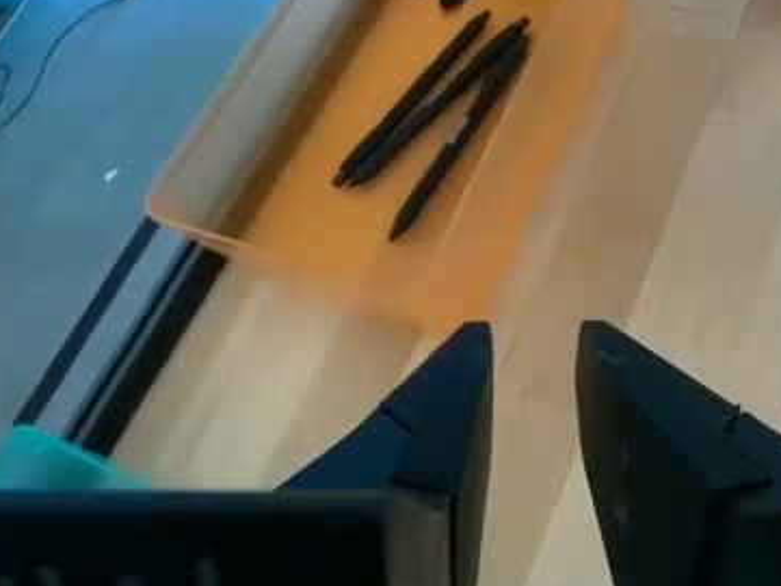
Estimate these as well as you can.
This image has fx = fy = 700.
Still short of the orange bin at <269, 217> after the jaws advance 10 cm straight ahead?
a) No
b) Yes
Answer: b
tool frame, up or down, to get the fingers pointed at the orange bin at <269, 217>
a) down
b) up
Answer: a
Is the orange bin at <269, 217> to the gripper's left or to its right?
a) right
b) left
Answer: b
